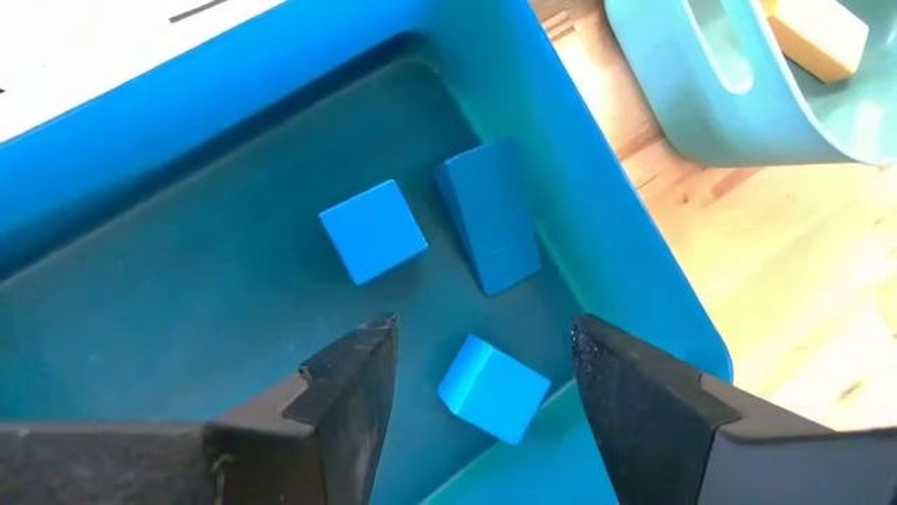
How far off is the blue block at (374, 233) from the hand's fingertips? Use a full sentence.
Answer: The separation between the fingertips and the blue block at (374, 233) measures 7.2 cm.
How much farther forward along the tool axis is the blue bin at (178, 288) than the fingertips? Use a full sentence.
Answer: Counting only the direction the gripper points, the blue bin at (178, 288) is ahead of the jaw tips by 6.5 cm.
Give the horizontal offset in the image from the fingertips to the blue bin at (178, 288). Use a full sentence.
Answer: The TCP must translate sideways to align with the blue bin at (178, 288), by 11.7 cm left.
